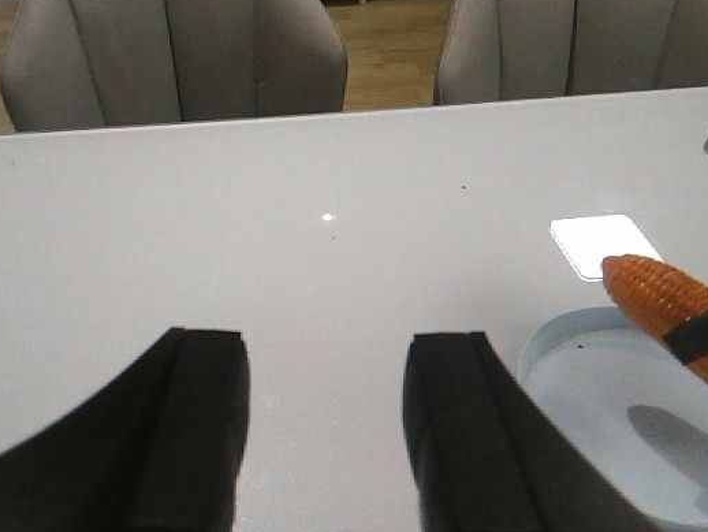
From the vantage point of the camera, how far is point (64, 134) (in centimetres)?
78.7

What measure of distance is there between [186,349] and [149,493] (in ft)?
0.11

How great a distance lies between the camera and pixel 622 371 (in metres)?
0.53

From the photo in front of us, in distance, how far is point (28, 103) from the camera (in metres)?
0.89

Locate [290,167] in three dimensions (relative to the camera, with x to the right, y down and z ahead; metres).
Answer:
(-0.071, -0.110, 0.744)

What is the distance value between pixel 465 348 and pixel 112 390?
55mm

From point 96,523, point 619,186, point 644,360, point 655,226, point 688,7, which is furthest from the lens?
point 688,7

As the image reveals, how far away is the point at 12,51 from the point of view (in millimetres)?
886

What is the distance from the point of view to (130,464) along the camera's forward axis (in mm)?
80

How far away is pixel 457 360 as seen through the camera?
0.11 meters

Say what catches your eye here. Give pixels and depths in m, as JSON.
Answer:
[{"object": "corn", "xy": [655, 294], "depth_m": 0.418}, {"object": "plate", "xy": [576, 363], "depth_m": 0.535}]

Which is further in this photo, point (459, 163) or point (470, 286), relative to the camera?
point (459, 163)

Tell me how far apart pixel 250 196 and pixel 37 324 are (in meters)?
0.24

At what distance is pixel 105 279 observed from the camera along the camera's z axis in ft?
1.96

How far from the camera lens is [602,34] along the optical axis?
1.02 m

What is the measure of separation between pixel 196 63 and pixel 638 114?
2.116ft

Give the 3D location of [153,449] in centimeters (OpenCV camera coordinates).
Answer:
(-2.5, 2.3, 8.6)

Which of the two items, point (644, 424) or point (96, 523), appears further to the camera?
point (644, 424)
